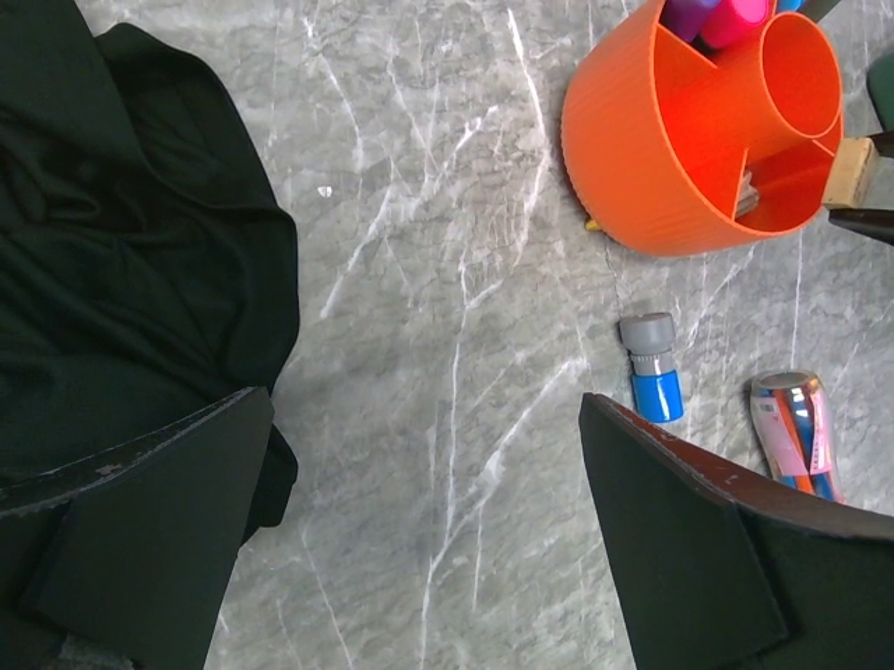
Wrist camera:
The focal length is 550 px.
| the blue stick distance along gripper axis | 124mm |
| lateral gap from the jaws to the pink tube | 246mm right |
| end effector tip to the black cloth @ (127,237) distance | 162mm |
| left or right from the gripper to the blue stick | right |
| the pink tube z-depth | 372mm |
